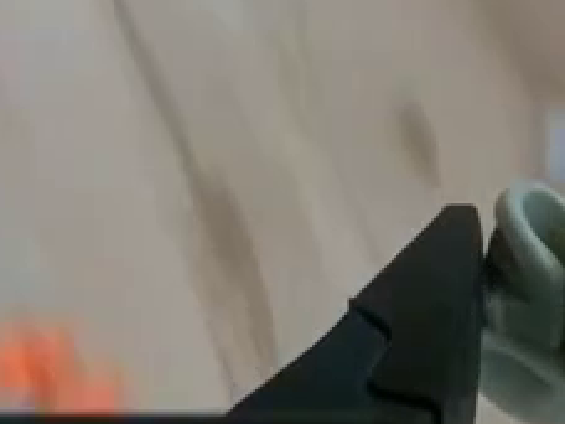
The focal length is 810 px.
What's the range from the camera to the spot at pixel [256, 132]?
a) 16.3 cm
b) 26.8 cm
b)
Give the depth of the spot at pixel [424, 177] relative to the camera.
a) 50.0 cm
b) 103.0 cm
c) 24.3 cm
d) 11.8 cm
c)
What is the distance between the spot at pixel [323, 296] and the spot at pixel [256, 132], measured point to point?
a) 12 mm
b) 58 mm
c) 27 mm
b)
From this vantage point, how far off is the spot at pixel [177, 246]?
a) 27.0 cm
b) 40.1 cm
a)
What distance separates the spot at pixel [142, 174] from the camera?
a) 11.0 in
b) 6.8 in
a)
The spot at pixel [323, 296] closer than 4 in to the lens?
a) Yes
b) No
b)
